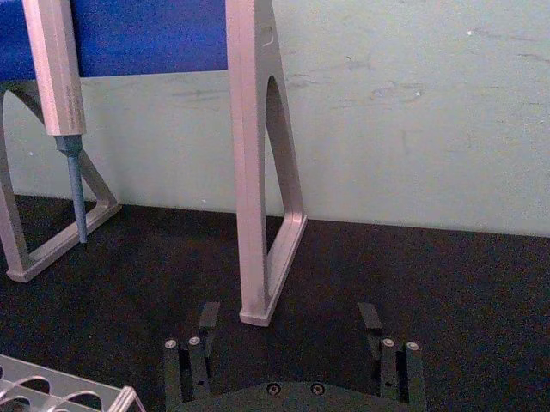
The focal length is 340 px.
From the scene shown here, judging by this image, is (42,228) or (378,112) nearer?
(378,112)

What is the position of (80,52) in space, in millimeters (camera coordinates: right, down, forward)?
(-158, -126, 275)

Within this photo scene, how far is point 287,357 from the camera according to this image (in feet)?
0.885

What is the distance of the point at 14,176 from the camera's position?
57.3 cm

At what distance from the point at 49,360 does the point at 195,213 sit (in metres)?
0.239

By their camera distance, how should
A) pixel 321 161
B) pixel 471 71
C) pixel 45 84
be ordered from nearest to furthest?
pixel 45 84 < pixel 471 71 < pixel 321 161

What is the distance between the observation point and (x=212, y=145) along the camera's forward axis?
432 mm

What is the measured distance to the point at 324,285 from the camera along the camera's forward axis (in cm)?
33.3

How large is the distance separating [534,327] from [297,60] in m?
0.320

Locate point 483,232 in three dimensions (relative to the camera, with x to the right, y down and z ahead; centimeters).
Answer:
(24.4, 3.0, 38.9)

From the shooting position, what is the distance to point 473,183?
0.367 m

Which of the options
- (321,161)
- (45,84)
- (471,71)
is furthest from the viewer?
(321,161)

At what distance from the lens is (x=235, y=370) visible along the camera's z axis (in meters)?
0.264

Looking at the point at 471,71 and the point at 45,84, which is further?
the point at 471,71

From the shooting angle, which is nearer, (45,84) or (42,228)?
(45,84)

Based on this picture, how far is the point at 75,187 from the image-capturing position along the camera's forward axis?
295 millimetres

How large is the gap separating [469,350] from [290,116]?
0.915 feet

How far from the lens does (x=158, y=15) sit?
0.247 m

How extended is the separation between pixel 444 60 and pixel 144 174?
39.7 cm

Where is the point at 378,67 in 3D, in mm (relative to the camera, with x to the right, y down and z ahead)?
(105, -138, 334)

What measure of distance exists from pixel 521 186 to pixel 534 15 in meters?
0.164

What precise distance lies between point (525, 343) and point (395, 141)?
21.7 cm

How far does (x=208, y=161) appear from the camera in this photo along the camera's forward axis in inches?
17.57
